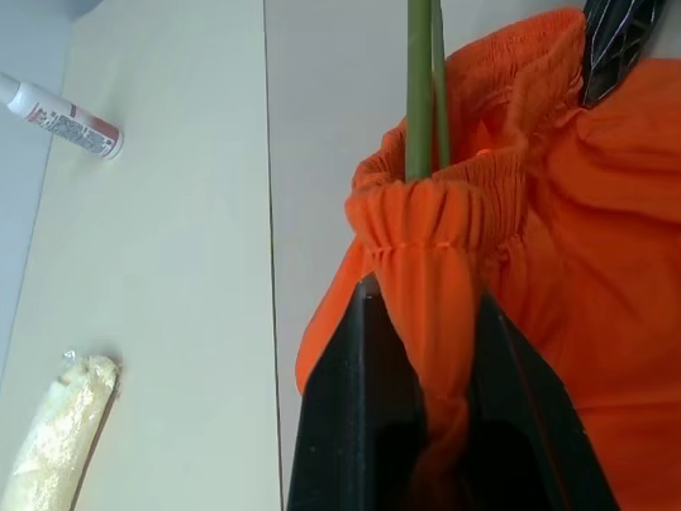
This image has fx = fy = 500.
[request] does the waistband at [431, 223] sit closer to the lens than point [186, 301] does
[reply] yes
[request] distance from point [25, 191] to the waistband at [431, 223]? Answer in centimeters. Round it.
[reply] 72 centimetres
[request] Point [25, 377]: less than 30 centimetres from camera?
[reply] no
[request] For this photo, is point [191, 264] or point [25, 191] closer to the camera?
[reply] point [191, 264]
[request] For this image, is point [91, 502] less than 23 centimetres away from the camera?
[reply] no
